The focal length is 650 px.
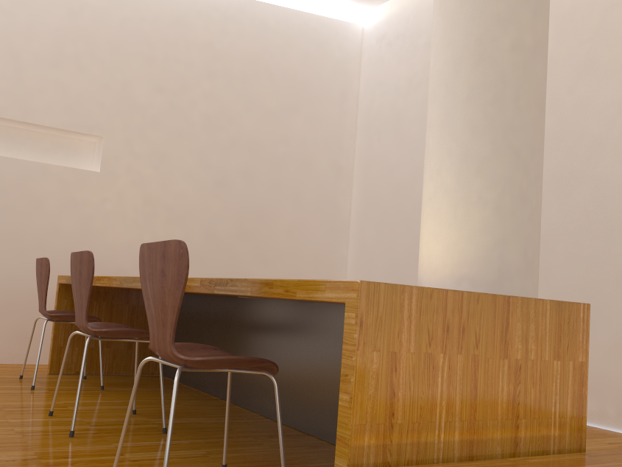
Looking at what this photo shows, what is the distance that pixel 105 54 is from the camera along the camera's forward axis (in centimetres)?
475

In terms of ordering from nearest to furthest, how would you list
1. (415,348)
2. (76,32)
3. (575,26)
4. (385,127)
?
(415,348) → (575,26) → (76,32) → (385,127)

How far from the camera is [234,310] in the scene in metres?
3.50

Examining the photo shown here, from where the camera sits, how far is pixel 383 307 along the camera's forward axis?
1.39m

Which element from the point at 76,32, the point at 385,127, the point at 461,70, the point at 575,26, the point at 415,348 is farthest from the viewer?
the point at 385,127

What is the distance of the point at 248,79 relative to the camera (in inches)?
212

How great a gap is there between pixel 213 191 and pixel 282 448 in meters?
3.58

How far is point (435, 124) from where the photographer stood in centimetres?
240

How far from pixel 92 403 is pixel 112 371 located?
3.58ft

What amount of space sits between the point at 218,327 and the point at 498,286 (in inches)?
74.0

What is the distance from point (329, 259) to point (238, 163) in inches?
46.1

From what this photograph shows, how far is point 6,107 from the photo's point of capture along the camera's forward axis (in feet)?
14.3

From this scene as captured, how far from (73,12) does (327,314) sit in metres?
3.23

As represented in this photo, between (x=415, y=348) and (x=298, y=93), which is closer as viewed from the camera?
(x=415, y=348)

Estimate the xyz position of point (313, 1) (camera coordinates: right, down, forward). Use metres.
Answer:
(0.02, -2.07, 5.87)

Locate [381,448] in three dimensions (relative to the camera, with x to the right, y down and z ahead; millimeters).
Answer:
(147, 450, 1364)

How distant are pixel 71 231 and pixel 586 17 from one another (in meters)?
3.63

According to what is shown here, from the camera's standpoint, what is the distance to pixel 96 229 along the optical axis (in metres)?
4.65

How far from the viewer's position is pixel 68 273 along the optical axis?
4530mm

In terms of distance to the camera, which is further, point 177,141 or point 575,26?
point 177,141

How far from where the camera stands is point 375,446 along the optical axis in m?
1.36

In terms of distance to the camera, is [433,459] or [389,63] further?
[389,63]

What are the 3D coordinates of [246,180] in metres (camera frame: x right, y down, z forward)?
(-0.53, -0.43, 5.31)
